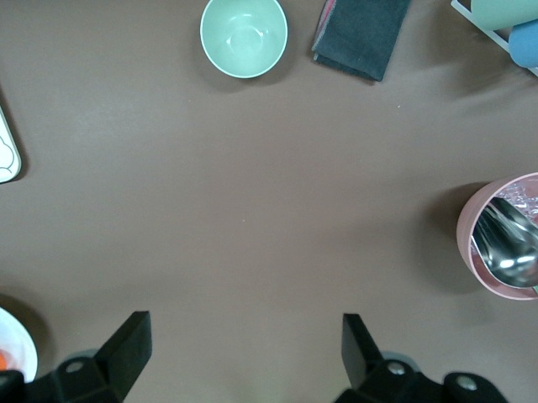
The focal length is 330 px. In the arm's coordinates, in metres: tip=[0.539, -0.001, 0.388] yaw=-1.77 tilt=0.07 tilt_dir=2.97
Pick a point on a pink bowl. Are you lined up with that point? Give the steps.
Pink bowl: at (472, 211)
Spot straight below the gripper: (261, 196)
Offset right in the picture ~ 0.316 m
Offset up in the picture ~ -0.017 m
Picture right, in the arm's axes = (cos(yaw), sin(yaw)) = (cos(-1.77), sin(-1.77)) = (-0.198, -0.980)
Picture up, in the arm's axes = (-sin(yaw), cos(yaw)) = (0.980, -0.198)
Move = offset right * picture right + offset up * picture up = 0.316 * (-0.198, -0.980) + (-0.017) * (0.980, -0.198) = (-0.079, -0.306) m
New position = tip + move = (0.539, -0.001) + (-0.079, -0.306) = (0.460, -0.307) m
Length of the move = sqrt((-0.079)**2 + (-0.306)**2) = 0.316 m
Lined up (within 0.02 m)? 0.316 >= 0.02, so no
